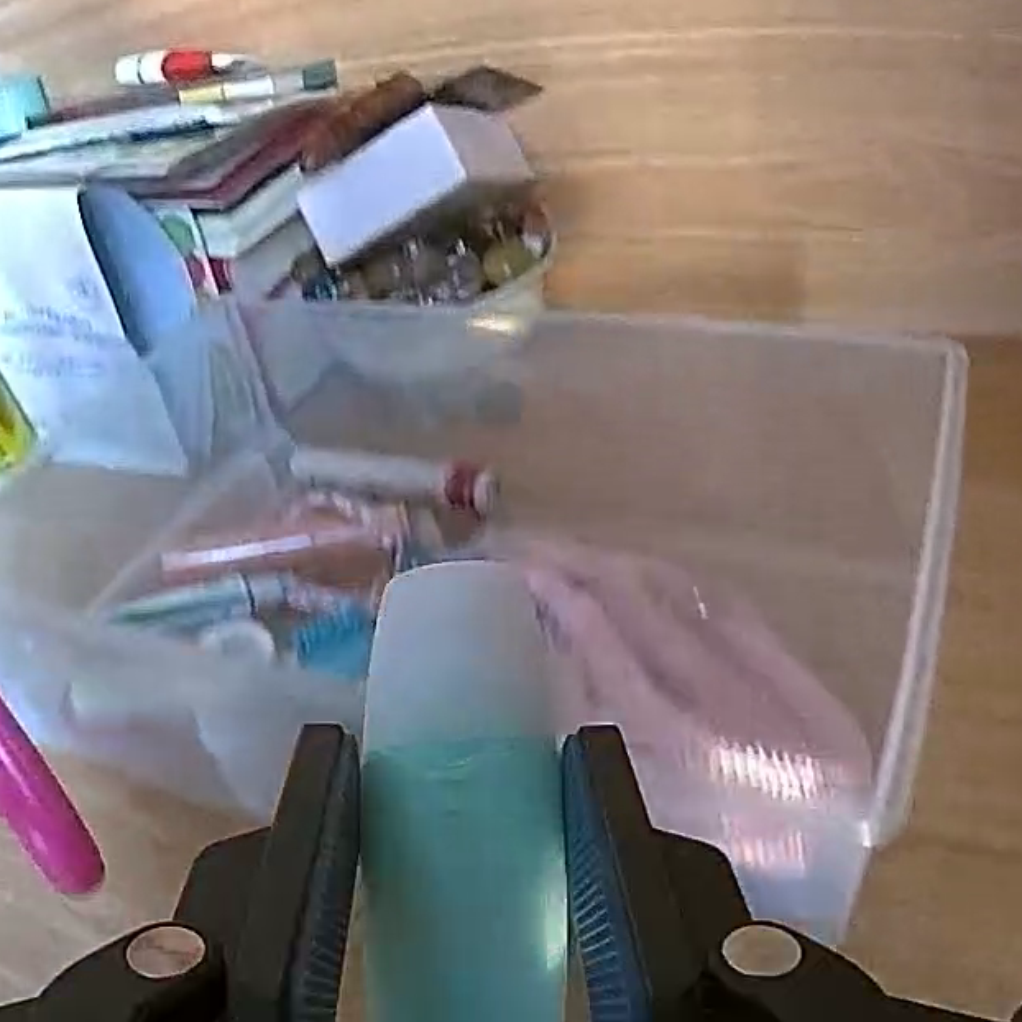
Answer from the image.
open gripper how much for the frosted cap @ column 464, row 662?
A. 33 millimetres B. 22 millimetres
B
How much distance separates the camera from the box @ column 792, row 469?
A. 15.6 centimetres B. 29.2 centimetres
B
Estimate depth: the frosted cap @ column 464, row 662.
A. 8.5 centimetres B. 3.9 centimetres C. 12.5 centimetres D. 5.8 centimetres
C
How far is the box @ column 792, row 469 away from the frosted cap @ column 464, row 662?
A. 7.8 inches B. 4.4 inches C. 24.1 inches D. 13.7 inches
A
